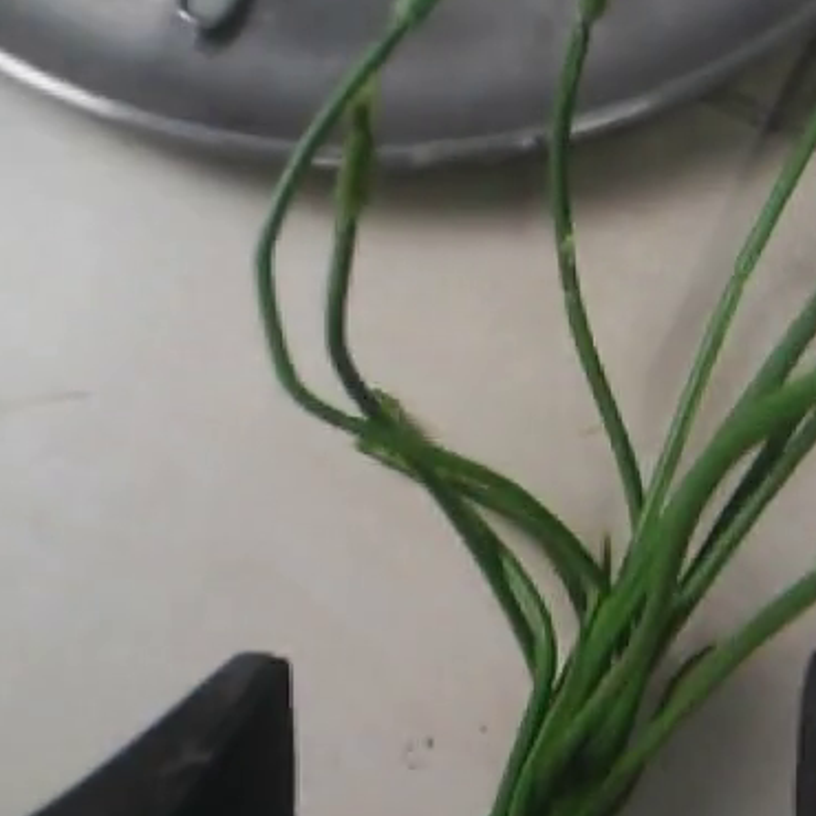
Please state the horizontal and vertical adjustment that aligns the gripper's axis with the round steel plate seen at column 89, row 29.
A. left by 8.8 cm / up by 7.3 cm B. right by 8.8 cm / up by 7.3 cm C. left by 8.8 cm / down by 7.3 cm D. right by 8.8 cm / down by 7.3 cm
A
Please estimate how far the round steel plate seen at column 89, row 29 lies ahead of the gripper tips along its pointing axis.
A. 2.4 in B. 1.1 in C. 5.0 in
C
